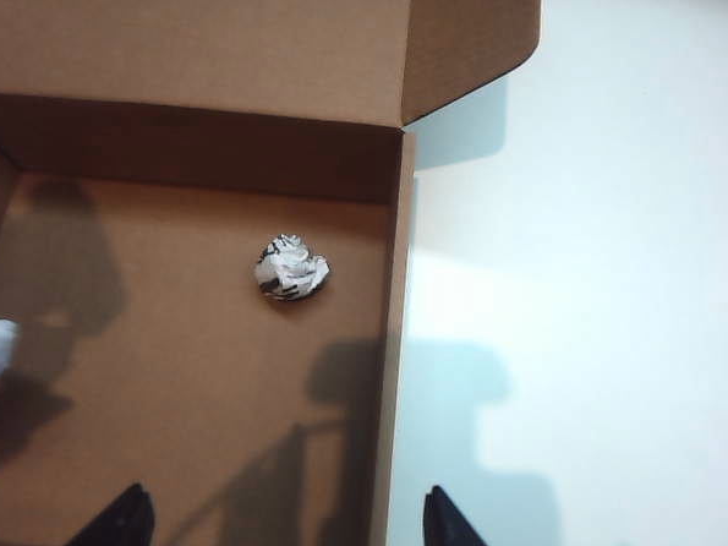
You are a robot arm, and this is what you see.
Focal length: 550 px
Q: how much the gripper must go left-right, up-down and front-back for touching the paper box located at (136, 140)?
A: Go 9.0 cm to the left, 0.7 cm up and 19.0 cm forward.
Q: How far left or right should I steer the arm to line up with the whitish paper ball located at (289, 273)?
A: 1.8 cm to the left, more or less.
Q: How much more forward travel do the fingers need to be level with the whitish paper ball located at (289, 273)?
A: 15.0 cm from the fingertips.
